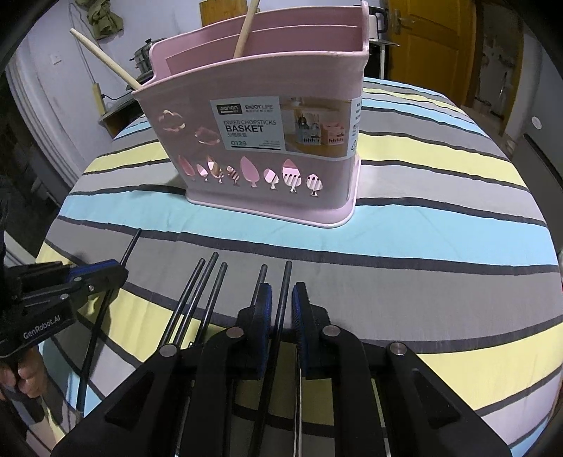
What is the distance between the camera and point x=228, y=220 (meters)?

0.158 metres.

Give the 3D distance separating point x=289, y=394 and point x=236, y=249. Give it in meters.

0.097 metres.

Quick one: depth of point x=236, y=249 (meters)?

0.144 metres.

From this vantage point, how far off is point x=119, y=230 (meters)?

0.175 metres.

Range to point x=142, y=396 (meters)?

0.046 metres.

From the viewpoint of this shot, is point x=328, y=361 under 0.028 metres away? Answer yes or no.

No.

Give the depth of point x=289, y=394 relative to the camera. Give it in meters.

0.091 metres.

